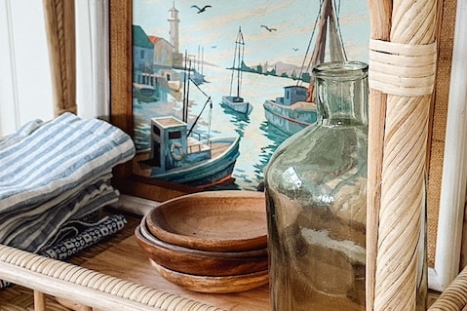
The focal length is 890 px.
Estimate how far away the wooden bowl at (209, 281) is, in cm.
94.6
